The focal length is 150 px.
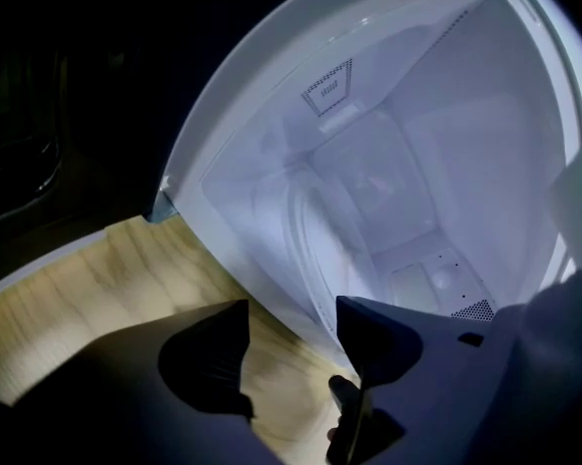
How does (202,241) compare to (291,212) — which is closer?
(202,241)

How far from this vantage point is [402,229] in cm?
28.1

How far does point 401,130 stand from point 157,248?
36.7 cm

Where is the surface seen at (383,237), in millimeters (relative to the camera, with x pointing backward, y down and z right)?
(-303, 11, 203)

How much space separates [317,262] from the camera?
142 millimetres

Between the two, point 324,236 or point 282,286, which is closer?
point 282,286

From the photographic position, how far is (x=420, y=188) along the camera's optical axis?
0.771 ft

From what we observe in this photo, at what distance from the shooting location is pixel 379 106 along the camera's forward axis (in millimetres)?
197

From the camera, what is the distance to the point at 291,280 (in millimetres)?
110

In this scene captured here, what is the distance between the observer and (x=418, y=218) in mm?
257

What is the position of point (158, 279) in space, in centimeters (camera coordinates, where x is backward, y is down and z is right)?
(-7.4, 2.9, -8.1)

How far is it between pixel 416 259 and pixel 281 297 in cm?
28.0

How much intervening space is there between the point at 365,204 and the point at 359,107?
188 mm

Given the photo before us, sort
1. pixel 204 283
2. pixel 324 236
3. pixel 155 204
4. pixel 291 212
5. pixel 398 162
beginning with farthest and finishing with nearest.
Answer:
pixel 398 162, pixel 324 236, pixel 291 212, pixel 204 283, pixel 155 204

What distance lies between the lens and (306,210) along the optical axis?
0.532ft

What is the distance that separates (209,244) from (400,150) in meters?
0.329

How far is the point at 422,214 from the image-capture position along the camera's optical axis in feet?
0.822

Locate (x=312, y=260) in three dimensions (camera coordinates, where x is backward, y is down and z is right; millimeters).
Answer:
(-138, 26, 19)

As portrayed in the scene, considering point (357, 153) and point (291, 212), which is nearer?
point (291, 212)

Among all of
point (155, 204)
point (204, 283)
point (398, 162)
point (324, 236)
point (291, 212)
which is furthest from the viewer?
point (398, 162)

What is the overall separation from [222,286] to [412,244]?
34.5 cm

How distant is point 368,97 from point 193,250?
0.307 m

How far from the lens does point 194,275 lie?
0.092 m
